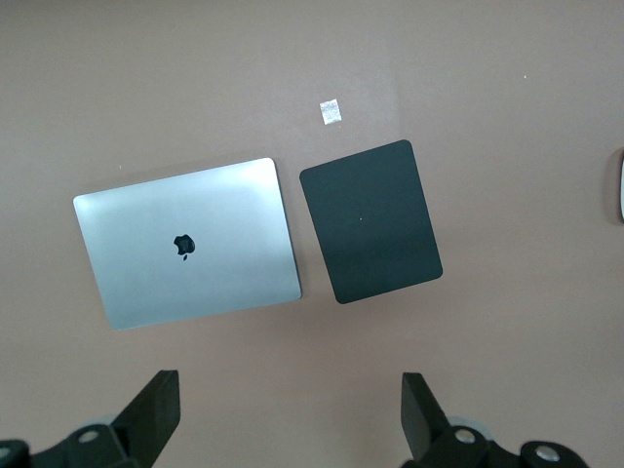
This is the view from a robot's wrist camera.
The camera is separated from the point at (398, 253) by 55.0 centimetres.
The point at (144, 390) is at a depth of 13.2 centimetres.
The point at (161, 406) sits 13.4 centimetres from the camera.
